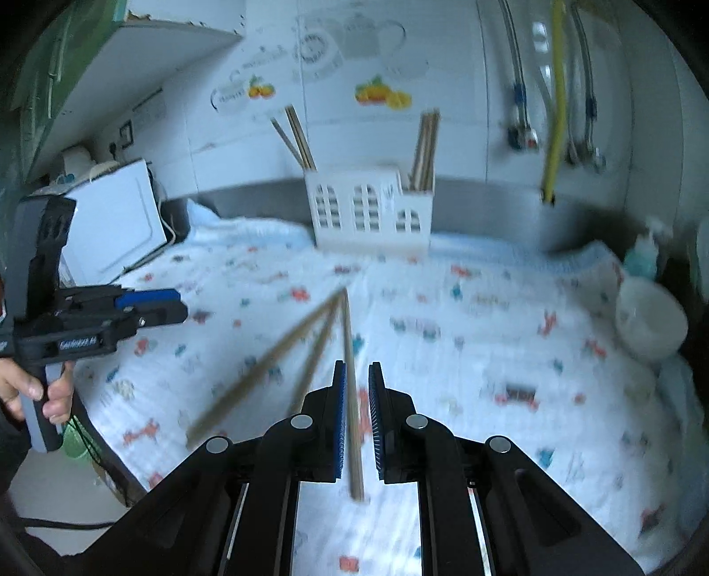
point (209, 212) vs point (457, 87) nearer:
Point (457, 87)
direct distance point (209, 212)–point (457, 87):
22.7 in
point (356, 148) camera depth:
17.4 in
